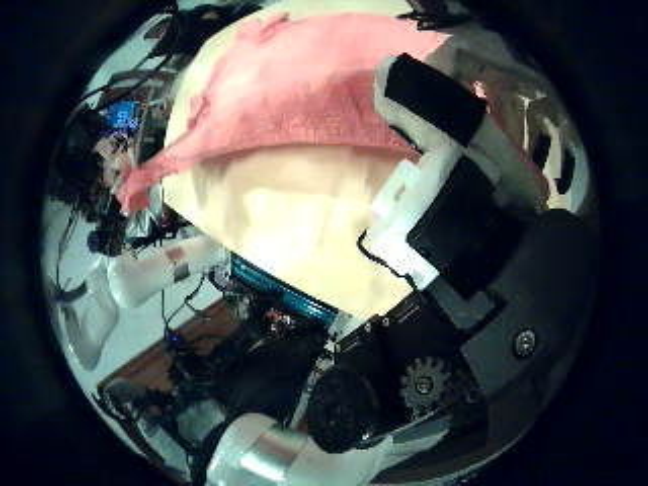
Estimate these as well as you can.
the spot at (418,140) depth (centimeters) ... 14.5
estimated depth of the spot at (244,199) (centimeters) ... 26.7
sensor-to-spot at (260,183) distance (centimeters) ... 24.5
viewer distance to the spot at (349,280) (centimeters) ... 23.0
nearer item, the spot at (189,316) vs the spot at (359,300) ... spot at (359,300)
